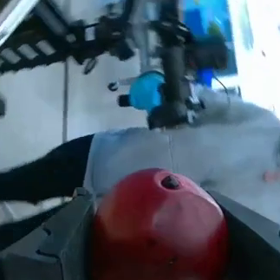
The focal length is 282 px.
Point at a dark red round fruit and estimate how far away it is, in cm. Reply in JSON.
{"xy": [159, 232], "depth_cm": 7.3}
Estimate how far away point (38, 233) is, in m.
0.071
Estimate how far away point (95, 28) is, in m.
0.607
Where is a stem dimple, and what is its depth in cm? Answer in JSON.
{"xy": [169, 180], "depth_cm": 8.3}
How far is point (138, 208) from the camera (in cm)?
7.7
